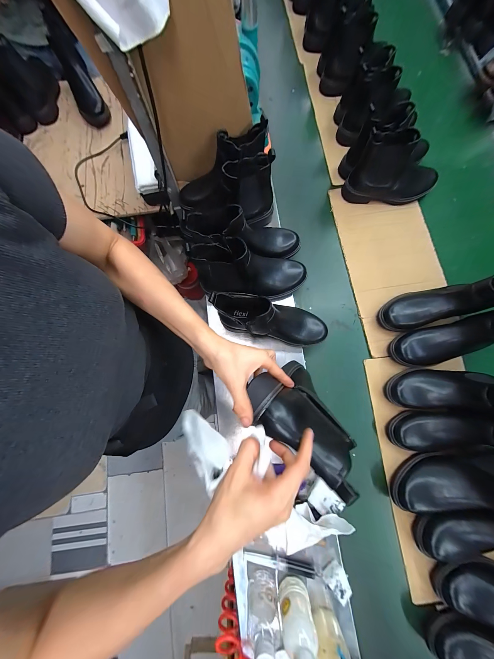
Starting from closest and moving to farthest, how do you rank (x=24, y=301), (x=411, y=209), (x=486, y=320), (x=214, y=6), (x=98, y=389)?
(x=24, y=301)
(x=98, y=389)
(x=214, y=6)
(x=486, y=320)
(x=411, y=209)

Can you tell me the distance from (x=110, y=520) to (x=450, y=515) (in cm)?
149.4

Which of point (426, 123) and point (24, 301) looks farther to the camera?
point (426, 123)

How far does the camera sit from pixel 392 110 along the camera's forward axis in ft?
1.76

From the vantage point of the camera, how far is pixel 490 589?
446 millimetres

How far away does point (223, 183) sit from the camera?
491mm

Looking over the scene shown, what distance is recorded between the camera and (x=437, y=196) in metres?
0.75

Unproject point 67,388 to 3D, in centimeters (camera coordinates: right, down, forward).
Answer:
(-15.7, 5.2, 19.0)

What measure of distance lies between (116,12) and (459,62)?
1.16 meters

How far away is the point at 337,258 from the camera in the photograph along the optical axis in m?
0.63

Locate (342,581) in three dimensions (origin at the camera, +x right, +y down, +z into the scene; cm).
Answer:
(18.9, 49.8, 43.1)

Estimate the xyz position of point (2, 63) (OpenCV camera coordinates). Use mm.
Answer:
(-773, -841, 690)

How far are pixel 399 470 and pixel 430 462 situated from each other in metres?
0.07

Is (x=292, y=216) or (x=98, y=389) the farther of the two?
(x=292, y=216)

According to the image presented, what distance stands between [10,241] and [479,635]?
0.94m

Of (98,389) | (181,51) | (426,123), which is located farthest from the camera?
(426,123)

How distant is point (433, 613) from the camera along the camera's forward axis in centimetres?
46.5

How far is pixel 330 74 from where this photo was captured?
741 mm

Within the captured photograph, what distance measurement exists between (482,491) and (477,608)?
0.24 meters

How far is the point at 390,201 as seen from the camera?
0.66m

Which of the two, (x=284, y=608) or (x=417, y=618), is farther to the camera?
(x=417, y=618)

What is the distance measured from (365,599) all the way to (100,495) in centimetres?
132.2

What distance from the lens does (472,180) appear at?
0.72 m
